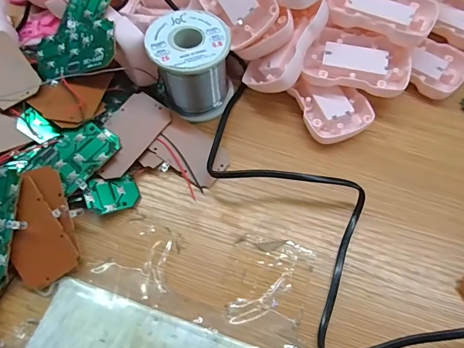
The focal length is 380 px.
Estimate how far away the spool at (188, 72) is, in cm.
30.7
